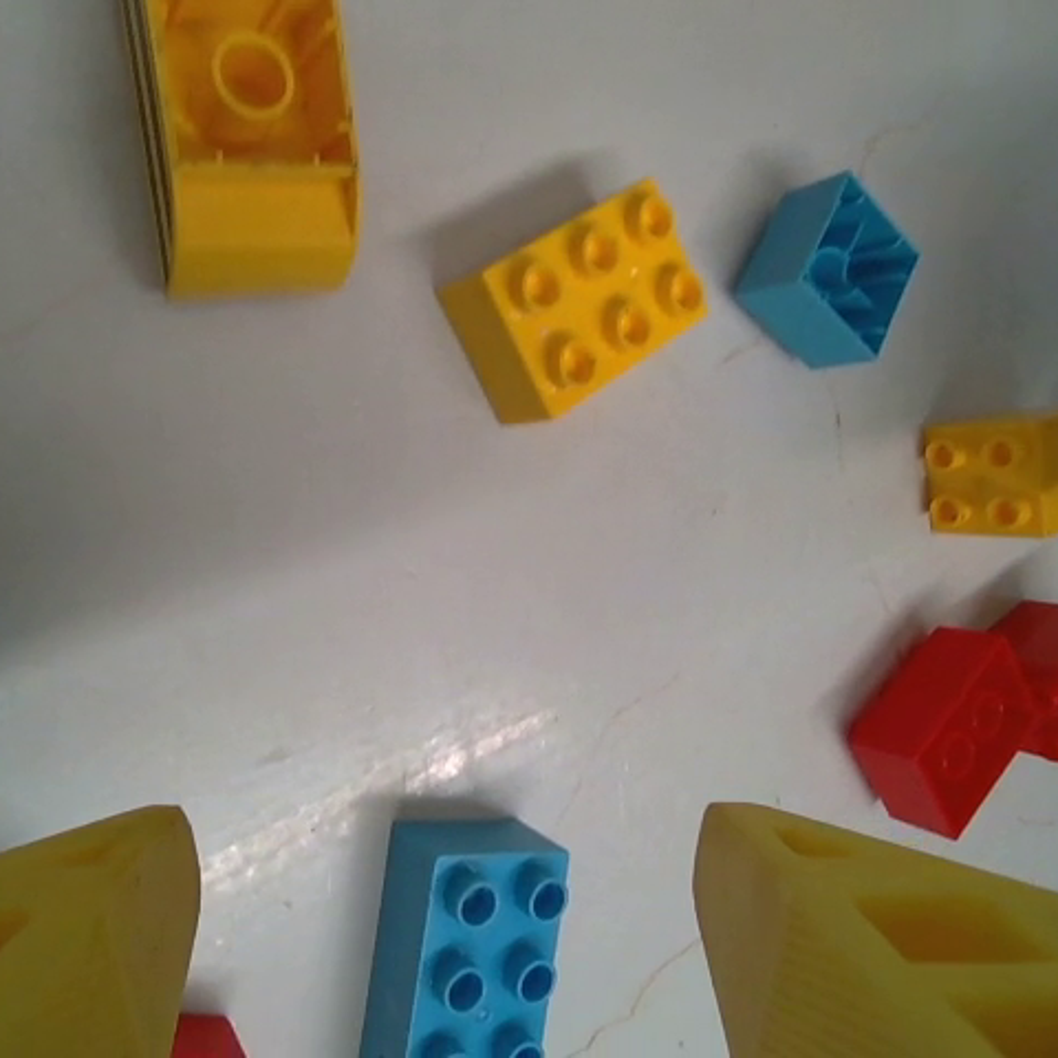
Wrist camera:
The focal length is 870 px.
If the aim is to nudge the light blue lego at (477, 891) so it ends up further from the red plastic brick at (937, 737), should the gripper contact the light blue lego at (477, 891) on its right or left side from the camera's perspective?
Right.
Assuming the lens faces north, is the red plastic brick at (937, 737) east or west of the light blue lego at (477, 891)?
East.
